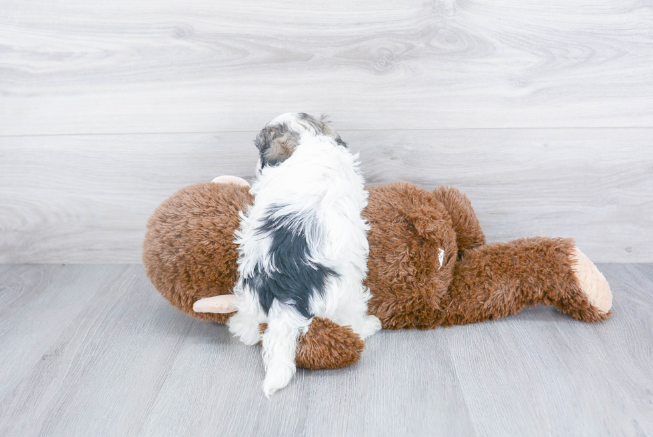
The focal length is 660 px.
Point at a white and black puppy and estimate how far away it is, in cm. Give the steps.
Location: (300, 243)
Endpoints: (282, 387), (312, 117)
Size in pixels = sqrt((312 - 282)^2 + (387 - 117)^2) = 272 px
Physical size ≈ 31.6 cm
Depth = focal length * physical size / size in pixels = 660 * 31.6 / 272 = 76.7 cm
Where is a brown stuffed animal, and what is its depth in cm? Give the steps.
Location: (399, 266)
Endpoints: (146, 249), (606, 283)
Size in pixels = sqrt((606 - 146)^2 + (283 - 249)^2) = 461 px
Physical size ≈ 57.4 cm
Depth = focal length * physical size / size in pixels = 660 * 57.4 / 461 = 82.2 cm
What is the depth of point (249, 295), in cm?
77.3
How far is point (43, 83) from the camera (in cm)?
97.4
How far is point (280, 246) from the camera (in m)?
0.752
